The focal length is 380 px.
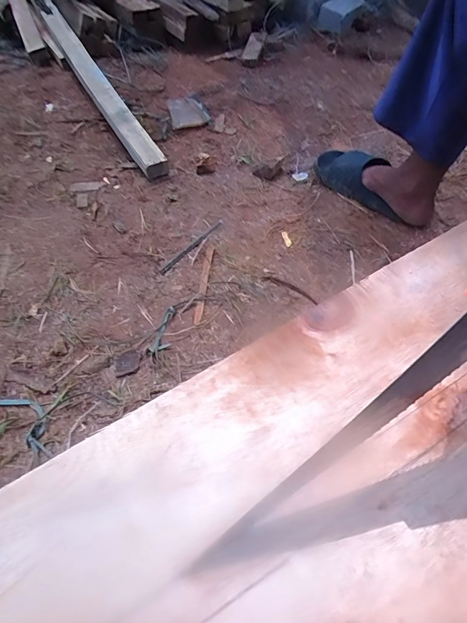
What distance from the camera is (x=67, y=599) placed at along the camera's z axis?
29.9 cm

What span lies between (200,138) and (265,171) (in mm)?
238

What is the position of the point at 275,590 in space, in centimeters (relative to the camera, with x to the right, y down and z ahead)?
(3.2, 21.5, 29.1)

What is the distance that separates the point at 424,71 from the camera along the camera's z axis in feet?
1.845

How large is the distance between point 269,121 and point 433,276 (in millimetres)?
804

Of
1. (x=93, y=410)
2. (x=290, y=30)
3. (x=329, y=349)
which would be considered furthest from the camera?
(x=290, y=30)

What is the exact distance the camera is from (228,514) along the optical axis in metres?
0.321

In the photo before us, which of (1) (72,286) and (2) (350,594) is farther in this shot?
(1) (72,286)

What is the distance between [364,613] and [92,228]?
82.7cm

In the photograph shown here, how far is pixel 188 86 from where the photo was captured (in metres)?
1.165

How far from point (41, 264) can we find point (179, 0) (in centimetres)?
121.5

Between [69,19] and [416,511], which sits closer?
[416,511]

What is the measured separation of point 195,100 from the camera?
1.078 m

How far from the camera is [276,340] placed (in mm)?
412

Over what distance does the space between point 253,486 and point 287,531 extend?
4.4 cm

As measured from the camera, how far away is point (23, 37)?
137.4 cm

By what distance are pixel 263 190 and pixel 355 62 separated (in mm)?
759

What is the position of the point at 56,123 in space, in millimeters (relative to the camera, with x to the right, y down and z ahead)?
(-522, -555, 1115)

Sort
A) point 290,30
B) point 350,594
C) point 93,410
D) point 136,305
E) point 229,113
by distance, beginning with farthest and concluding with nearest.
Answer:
point 290,30 > point 229,113 > point 136,305 > point 93,410 > point 350,594

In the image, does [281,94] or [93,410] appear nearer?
[93,410]

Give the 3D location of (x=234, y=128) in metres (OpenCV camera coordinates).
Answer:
(0.003, -0.510, 1.048)

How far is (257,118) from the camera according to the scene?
1.069 m

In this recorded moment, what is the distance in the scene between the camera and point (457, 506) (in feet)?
1.017
